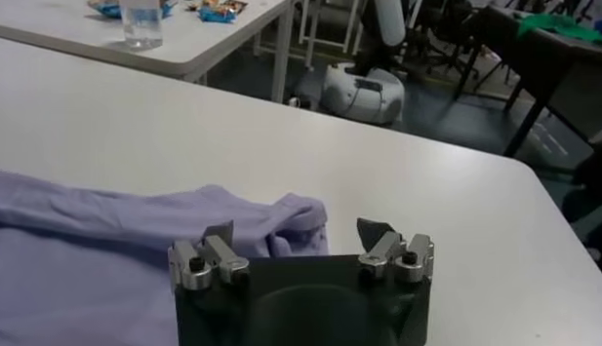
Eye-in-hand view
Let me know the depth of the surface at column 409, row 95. The estimated depth of the surface at column 409, row 95 from the camera is 2.85 m.
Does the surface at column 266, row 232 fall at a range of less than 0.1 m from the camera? no
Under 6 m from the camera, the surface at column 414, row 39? yes
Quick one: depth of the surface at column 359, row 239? The camera sees the surface at column 359, row 239 at a depth of 0.32 m.
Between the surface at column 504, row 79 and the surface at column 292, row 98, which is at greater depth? Comparing how far the surface at column 504, row 79 and the surface at column 292, row 98 are from the camera, the farther is the surface at column 504, row 79.
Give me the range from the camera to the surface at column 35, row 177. The distance from the camera to the surface at column 35, row 177 is 0.32 m.
